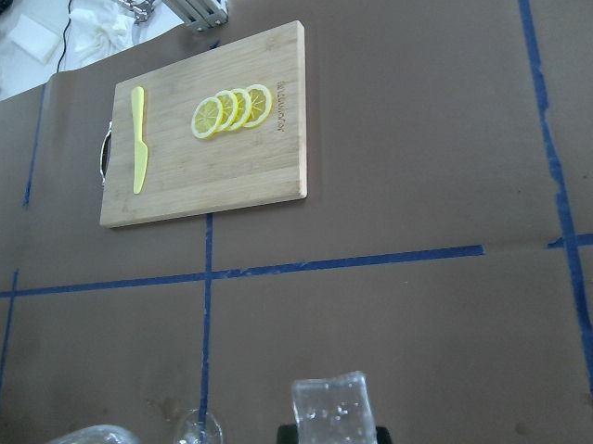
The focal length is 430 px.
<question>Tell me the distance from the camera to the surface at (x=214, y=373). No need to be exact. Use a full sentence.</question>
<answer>In this image, the depth of the surface at (x=214, y=373) is roughly 509 mm.</answer>
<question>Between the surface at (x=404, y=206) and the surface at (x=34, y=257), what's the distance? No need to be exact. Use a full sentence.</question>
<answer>distance from the surface at (x=404, y=206) to the surface at (x=34, y=257) is roughly 609 mm</answer>
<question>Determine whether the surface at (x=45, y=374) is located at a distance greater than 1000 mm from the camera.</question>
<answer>no</answer>
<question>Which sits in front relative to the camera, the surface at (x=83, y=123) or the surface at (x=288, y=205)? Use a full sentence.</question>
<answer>Between the surface at (x=83, y=123) and the surface at (x=288, y=205), the one more in the foreground is the surface at (x=288, y=205).</answer>
